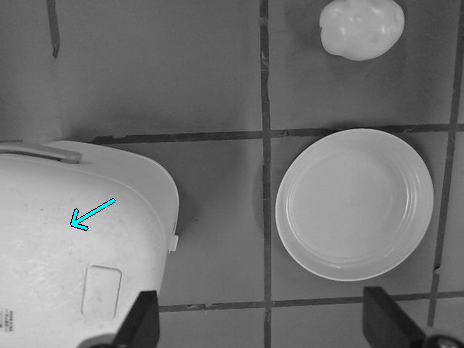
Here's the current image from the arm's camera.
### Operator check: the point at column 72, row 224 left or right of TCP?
Looks like left.

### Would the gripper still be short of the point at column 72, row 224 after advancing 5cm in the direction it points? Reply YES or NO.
YES

